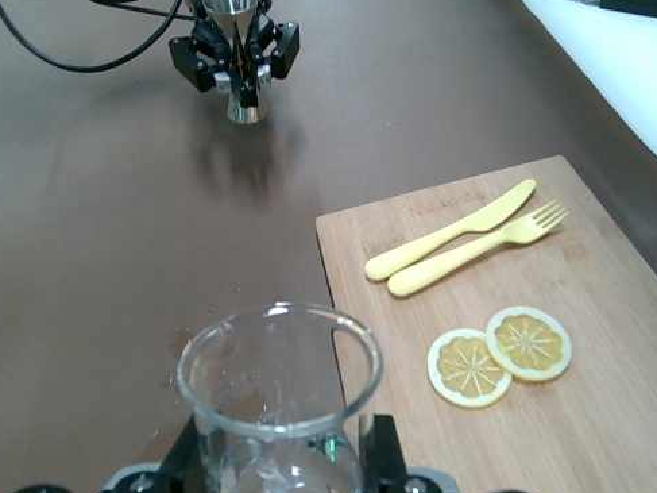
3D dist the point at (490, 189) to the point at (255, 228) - 222 millimetres
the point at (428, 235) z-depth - 436 millimetres
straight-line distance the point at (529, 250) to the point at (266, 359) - 300 millimetres
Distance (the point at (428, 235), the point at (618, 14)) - 452 millimetres
